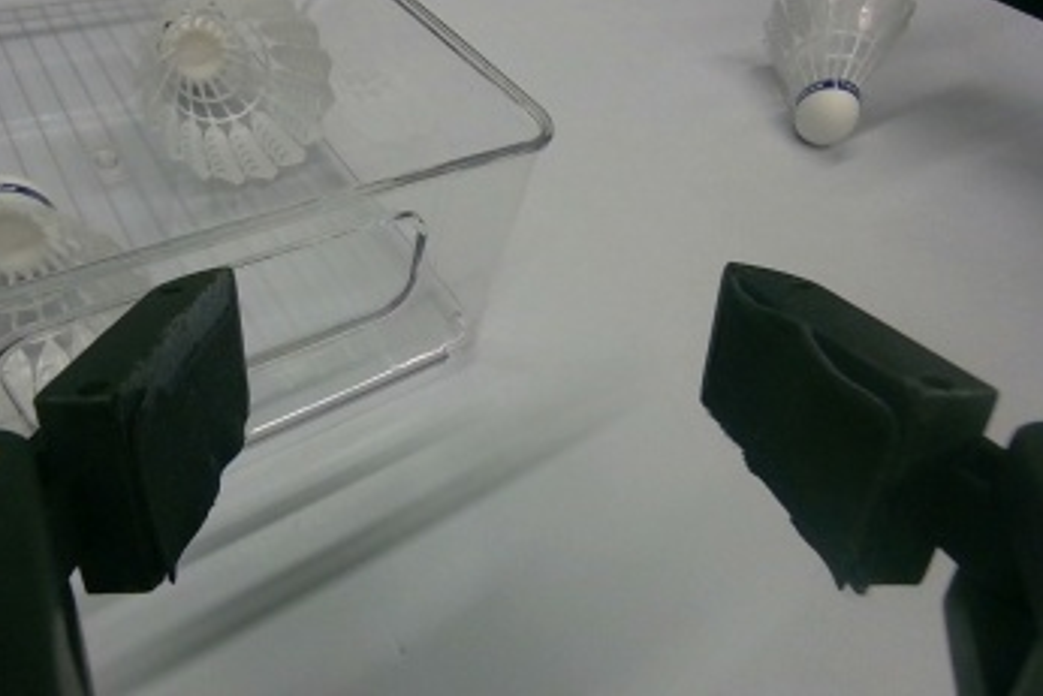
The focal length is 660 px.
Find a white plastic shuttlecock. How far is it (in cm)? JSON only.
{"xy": [842, 13], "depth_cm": 30.6}
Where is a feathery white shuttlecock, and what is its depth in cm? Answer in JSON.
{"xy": [236, 94], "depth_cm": 24.8}
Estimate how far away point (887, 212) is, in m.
0.288
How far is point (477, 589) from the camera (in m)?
0.158
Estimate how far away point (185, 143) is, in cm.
24.1
